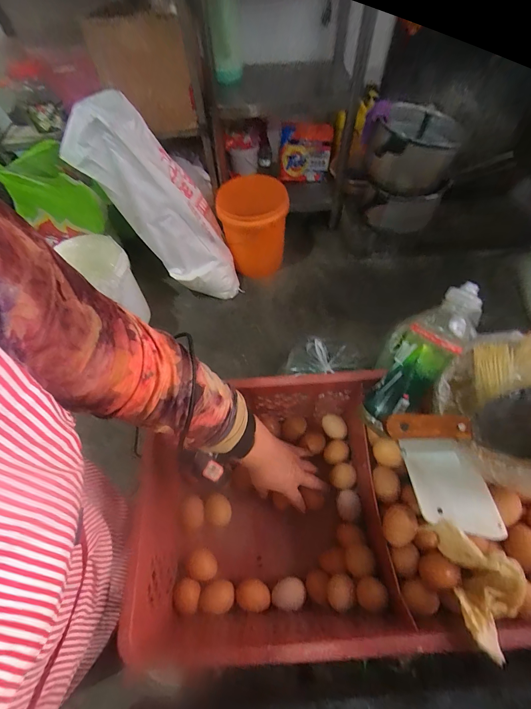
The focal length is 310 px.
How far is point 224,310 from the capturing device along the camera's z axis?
1519 millimetres

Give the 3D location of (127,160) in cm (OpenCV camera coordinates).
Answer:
(-43.1, -60.5, 97.8)

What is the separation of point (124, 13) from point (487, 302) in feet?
6.049

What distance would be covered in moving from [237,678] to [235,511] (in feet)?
0.824

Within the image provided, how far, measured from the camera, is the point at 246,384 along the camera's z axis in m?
0.485

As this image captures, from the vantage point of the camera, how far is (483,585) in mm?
358

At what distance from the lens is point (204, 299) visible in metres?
1.498

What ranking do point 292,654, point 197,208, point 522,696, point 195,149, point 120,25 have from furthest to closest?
point 195,149 > point 197,208 > point 120,25 > point 292,654 > point 522,696

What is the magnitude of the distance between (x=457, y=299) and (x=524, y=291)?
1450mm

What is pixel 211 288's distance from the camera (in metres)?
1.426

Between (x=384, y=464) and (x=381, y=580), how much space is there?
14.8 cm

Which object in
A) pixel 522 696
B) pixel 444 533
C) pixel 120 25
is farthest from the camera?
pixel 120 25

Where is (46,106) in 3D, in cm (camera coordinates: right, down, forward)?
(-74.5, -84.0, 106.6)

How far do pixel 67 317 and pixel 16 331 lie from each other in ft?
0.104

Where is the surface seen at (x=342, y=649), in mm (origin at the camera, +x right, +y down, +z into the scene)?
(81, 308, 328)

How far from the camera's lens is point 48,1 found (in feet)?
3.415

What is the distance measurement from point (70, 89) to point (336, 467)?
5.070ft

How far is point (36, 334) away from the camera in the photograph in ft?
0.643

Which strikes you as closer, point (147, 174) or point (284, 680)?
point (284, 680)

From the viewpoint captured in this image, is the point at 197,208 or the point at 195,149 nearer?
the point at 197,208

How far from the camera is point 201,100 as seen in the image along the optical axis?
1.135 meters

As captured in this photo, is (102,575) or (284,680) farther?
(102,575)

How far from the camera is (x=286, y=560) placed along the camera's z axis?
1.686ft
